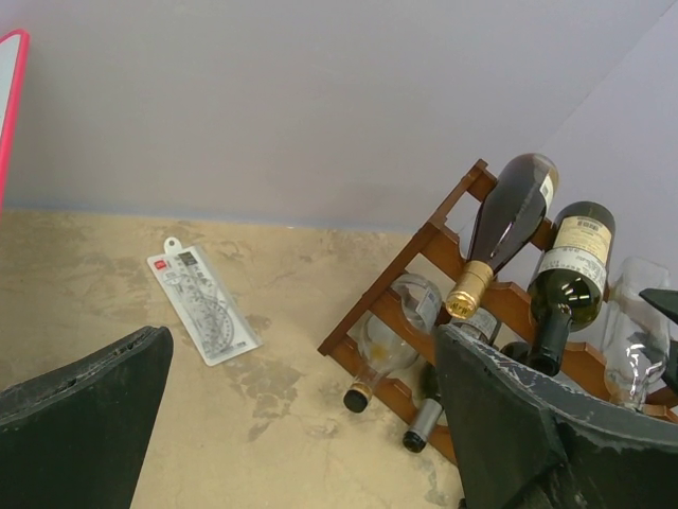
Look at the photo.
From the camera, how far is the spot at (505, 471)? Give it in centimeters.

~9.1 centimeters

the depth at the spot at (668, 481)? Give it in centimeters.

~5.0 centimeters

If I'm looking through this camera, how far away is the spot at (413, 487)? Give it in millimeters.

~564 millimeters

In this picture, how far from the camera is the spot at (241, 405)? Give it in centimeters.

~52.6 centimeters

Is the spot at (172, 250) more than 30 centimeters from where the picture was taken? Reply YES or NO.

YES

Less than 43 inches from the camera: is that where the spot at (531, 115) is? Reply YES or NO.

YES

